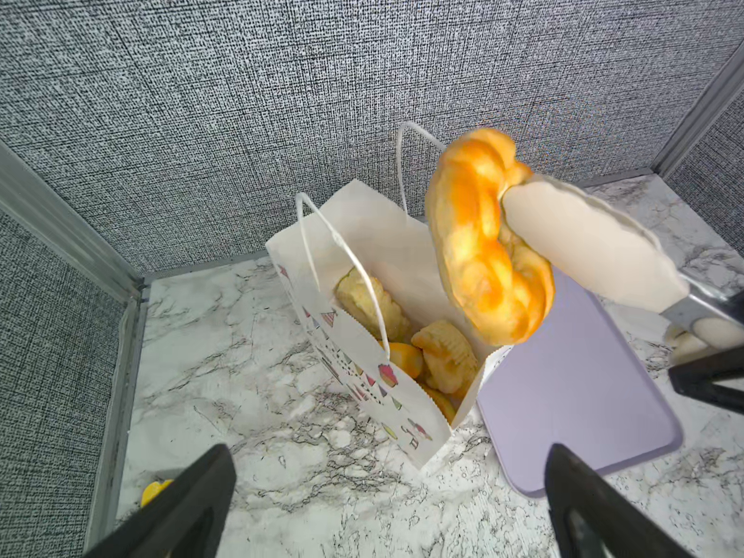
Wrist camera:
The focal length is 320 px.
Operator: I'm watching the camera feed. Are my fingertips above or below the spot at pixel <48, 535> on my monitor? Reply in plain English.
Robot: In the photo, the fingertips are above the spot at pixel <48, 535>.
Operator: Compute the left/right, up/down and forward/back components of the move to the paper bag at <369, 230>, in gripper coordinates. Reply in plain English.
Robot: The fingertips will meet the paper bag at <369, 230> after a gripper-frame move of 1.3 cm left, 2.9 cm down and 28.9 cm forward.
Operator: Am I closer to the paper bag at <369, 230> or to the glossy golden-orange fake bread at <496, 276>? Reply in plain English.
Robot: Out of the paper bag at <369, 230> and the glossy golden-orange fake bread at <496, 276>, the TCP is closer to the glossy golden-orange fake bread.
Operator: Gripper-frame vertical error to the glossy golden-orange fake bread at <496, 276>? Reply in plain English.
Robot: The gripper's vertical error to the glossy golden-orange fake bread at <496, 276>, expressed in its own frame, is 2.8 cm up.
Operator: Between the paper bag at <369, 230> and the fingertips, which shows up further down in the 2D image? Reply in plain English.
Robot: The fingertips are further down in the 2D image.
